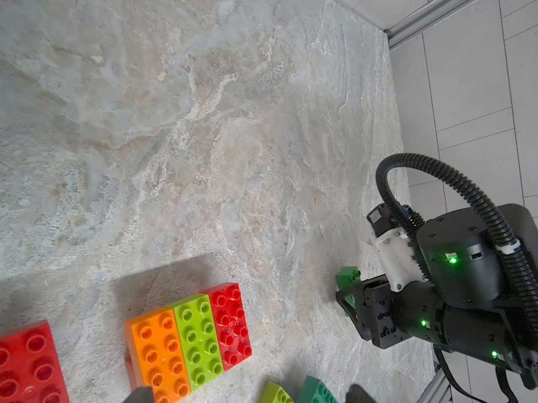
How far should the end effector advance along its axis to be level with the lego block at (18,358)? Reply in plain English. About 1.7 in along the axis.
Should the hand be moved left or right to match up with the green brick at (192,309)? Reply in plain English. Left, I think.
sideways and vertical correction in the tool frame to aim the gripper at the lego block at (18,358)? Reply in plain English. Aligning the claw with the lego block at (18,358) in the gripper's own frame takes 4.9 in to the left and 1.3 in down.
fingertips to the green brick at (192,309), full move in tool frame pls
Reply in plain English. It's 1.7 in to the left, 2.2 in down and 4.2 in forward.
